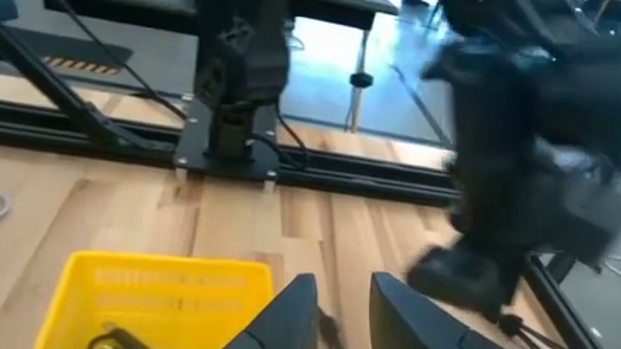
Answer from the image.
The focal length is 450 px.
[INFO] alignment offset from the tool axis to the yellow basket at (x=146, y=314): left 0.141 meters, down 0.153 meters
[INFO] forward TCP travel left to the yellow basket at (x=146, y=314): 0.224 meters
